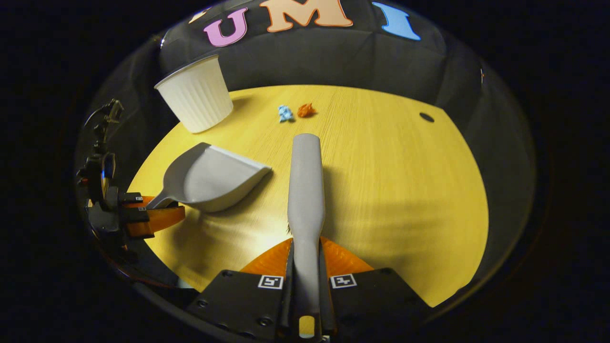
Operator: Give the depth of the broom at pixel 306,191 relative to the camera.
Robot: About 13.6 centimeters.
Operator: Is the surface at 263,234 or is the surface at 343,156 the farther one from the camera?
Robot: The surface at 343,156.
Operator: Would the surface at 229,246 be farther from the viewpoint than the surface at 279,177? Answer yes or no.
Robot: No.
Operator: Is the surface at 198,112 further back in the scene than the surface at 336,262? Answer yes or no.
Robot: Yes.
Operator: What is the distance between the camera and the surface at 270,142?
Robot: About 30.6 centimeters.
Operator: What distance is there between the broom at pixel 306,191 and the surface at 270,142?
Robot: About 20.7 centimeters.
